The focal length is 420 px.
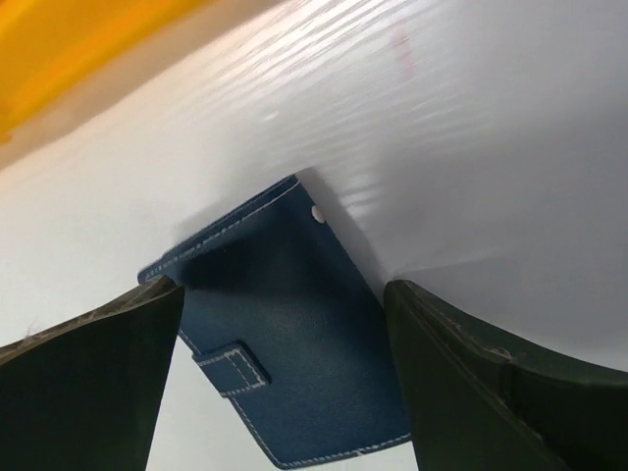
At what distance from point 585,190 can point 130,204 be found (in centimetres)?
16.9

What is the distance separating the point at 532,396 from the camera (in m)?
0.063

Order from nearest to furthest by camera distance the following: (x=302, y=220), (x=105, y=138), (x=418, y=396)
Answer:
(x=418, y=396), (x=302, y=220), (x=105, y=138)

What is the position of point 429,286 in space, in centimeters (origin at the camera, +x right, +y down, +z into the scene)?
(4.0, 1.8, 15.2)

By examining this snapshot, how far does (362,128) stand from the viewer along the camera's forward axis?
13.5 centimetres

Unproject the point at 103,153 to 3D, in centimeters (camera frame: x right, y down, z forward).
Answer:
(-9.0, -3.5, 17.4)

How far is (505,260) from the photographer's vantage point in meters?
0.138

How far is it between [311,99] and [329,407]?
0.374ft

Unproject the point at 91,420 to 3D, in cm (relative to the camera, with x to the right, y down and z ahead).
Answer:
(-4.3, 3.6, 7.9)

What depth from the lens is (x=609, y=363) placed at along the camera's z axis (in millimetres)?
142

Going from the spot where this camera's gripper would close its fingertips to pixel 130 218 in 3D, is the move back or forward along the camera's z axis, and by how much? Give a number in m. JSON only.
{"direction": "forward", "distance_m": 0.037}

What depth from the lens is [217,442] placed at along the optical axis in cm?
24.3

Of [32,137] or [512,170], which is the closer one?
[512,170]

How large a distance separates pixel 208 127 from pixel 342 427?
12.5 cm

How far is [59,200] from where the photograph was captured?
0.645ft

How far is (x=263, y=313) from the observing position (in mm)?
157

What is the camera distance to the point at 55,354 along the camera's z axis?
0.074 m

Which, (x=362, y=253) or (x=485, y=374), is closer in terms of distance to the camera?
(x=485, y=374)

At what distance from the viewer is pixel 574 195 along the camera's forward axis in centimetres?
12.4

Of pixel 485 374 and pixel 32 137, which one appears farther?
pixel 32 137

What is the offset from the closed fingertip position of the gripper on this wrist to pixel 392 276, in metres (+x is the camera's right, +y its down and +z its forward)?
(0.039, -0.003, 0.006)

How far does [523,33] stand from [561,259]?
0.067 meters

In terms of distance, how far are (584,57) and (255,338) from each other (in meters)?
0.134

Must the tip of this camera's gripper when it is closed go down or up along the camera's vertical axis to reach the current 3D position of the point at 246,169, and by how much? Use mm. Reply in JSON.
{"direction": "up", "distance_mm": 42}

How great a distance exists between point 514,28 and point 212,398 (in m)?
0.211

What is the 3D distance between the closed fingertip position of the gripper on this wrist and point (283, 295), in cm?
0.5

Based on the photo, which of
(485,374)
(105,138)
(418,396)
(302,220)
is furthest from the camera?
(105,138)
